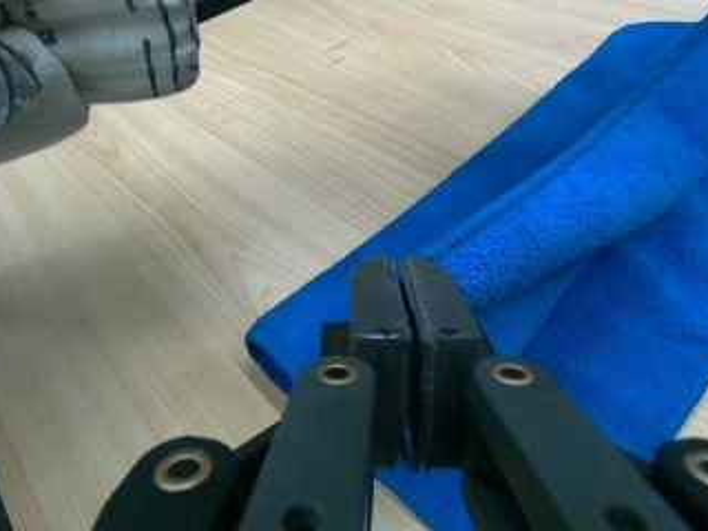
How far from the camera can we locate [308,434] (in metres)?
0.057

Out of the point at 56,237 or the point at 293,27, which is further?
the point at 293,27

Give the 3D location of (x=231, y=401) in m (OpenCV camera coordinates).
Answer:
(-0.049, 0.055, 0.193)

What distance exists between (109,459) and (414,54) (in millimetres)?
326

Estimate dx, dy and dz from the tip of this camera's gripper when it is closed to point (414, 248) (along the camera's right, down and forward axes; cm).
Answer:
(2.0, -1.4, 11.7)

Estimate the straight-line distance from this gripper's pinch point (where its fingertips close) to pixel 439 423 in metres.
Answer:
0.041

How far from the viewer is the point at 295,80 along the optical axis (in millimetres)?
357

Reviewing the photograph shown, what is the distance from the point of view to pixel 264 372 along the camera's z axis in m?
0.200

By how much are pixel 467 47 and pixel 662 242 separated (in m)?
0.219

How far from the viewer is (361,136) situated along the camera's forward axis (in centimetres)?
30.1

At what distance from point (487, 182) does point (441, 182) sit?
0.024m

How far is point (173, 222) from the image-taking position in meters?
0.269

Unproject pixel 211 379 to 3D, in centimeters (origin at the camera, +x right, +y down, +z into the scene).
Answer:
(-6.0, 4.8, 20.1)

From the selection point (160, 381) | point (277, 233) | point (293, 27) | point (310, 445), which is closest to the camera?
point (310, 445)

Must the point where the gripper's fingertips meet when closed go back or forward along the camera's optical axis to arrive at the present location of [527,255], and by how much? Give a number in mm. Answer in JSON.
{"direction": "forward", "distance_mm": 46}

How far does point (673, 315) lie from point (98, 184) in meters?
0.316

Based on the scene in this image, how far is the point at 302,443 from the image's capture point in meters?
0.056

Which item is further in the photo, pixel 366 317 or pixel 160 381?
pixel 160 381

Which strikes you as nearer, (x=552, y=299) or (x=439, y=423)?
(x=439, y=423)

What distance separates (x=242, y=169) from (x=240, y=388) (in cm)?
14.7

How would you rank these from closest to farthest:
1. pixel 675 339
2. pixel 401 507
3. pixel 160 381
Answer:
1. pixel 401 507
2. pixel 675 339
3. pixel 160 381

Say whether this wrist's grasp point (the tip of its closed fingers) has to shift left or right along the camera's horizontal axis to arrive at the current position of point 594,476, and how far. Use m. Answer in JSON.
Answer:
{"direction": "right", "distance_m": 0.017}

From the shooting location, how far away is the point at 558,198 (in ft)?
0.549

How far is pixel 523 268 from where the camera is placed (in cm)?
15.8

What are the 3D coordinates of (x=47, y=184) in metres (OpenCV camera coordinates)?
(-0.198, -0.052, 0.309)

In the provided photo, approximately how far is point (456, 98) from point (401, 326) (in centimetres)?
27.3

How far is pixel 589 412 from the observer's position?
17.0 centimetres
